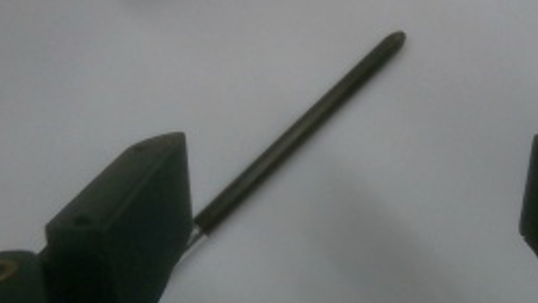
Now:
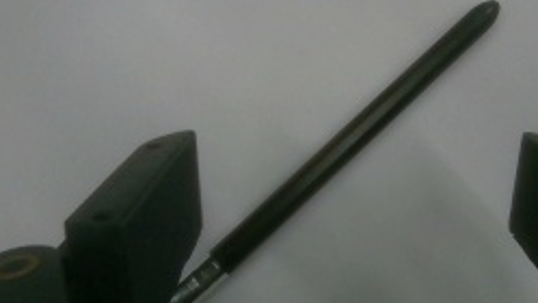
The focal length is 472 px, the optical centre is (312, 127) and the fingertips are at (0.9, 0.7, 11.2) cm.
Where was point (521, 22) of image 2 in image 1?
[426, 45]
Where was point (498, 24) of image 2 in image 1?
[406, 48]
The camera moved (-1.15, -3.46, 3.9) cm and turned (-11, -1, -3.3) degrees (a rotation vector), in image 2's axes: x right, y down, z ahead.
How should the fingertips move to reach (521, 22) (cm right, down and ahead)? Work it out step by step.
Match in image 1: (426, 45)
Lens distortion: small
With the camera's turn undone = (426, 45) rotated by (11, 1, 3.3) degrees = (449, -46)
Disparity in x = 449 − 521 = -72 px
Pixels from centre = 449 − 312 = 137 px
Depth = (focal length × move right − pixels from centre × move ahead) / disparity = (472 × (-1.15) − 137 × 3.9) / (-72) = (-542.8 − 534.3) / (-72) = -1077.1 / (-72) = 15.0 cm
Right of the camera = (x − centre x) × depth / focal length = (521 − 312) × 15.0 / 472 = 6.6 cm
Down from the camera = (y − centre y) × depth / focal length = (22 − 127) × 15.0 / 472 = -3.3 cm
Offset = (right, down, depth) − fingertips = (6.6, -3.3, 15.0) − (0.9, 0.7, 11.2) = (5.7, -4.0, 3.8) cm
If I closed now, would that point be between the fingertips? no
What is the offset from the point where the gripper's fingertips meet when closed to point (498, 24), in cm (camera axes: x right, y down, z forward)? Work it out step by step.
Match in image 1: (406, 48)
Lens distortion: small
With the camera's turn undone = (406, 48) rotated by (11, 1, 3.3) degrees = (427, -44)
Disparity in x = 427 − 498 = -71 px
Pixels from centre = 427 − 312 = 115 px
Depth = (focal length × move right − pixels from centre × move ahead) / disparity = (472 × (-1.15) − 115 × 3.9) / (-71) = (-542.8 − 448.5) / (-71) = -991.3 / (-71) = 14.0 cm
Right of the camera = (x − centre x) × depth / focal length = (498 − 312) × 14.0 / 472 = 5.5 cm
Down from the camera = (y − centre y) × depth / focal length = (24 − 127) × 14.0 / 472 = -3.1 cm
Offset = (right, down, depth) − fingertips = (5.5, -3.1, 14.0) − (0.9, 0.7, 11.2) = (4.6, -3.8, 2.8) cm
If I closed now, would that point be between the fingertips? no
